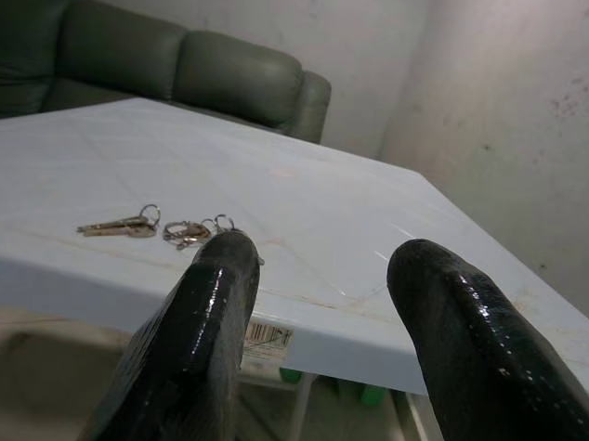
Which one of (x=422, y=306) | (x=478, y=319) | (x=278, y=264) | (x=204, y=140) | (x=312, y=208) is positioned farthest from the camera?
(x=204, y=140)

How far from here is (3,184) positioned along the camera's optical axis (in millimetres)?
347

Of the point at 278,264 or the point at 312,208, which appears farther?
the point at 312,208

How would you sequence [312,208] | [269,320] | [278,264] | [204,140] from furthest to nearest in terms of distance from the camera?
1. [204,140]
2. [312,208]
3. [278,264]
4. [269,320]

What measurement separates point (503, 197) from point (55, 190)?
0.969 metres

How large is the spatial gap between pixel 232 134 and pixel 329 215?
16.90 inches

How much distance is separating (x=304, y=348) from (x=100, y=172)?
319mm

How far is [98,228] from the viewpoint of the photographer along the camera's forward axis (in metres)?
0.315

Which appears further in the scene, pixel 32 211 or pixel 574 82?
pixel 574 82

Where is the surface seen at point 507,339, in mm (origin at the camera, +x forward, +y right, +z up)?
(62, 35, -20)

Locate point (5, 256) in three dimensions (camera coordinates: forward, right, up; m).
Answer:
(0.252, -0.191, -0.024)

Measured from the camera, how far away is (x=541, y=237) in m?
0.834

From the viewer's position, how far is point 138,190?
0.415 metres

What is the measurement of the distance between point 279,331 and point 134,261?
0.122m

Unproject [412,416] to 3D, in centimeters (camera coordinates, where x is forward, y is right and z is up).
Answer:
(105.9, 33.1, -55.1)

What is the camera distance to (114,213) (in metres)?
0.350

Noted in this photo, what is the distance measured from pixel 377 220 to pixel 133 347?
505mm

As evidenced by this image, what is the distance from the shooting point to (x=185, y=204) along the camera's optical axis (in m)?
0.412

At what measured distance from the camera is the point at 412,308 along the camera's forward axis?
9.3 cm

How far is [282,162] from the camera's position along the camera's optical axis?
0.737 meters

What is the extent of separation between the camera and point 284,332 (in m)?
0.267

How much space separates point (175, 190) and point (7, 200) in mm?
162
